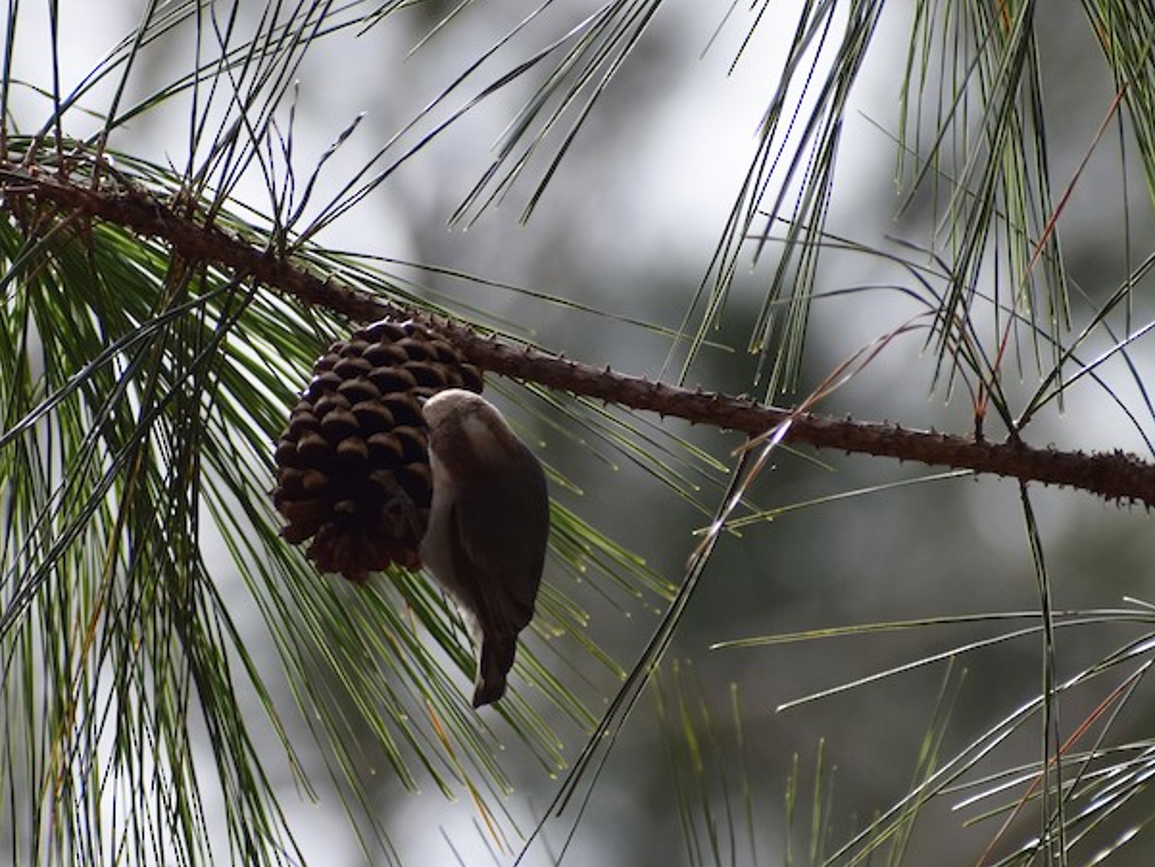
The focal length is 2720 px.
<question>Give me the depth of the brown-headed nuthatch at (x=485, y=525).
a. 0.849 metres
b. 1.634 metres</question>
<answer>a</answer>
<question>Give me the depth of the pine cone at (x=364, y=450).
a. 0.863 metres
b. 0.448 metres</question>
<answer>a</answer>
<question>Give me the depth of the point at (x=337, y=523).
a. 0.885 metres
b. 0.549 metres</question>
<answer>a</answer>
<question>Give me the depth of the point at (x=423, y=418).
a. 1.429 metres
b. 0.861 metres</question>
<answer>b</answer>
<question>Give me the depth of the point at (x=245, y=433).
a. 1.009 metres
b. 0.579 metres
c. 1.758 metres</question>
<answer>a</answer>
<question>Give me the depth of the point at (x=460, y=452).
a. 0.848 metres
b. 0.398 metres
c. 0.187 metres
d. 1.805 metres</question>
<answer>a</answer>
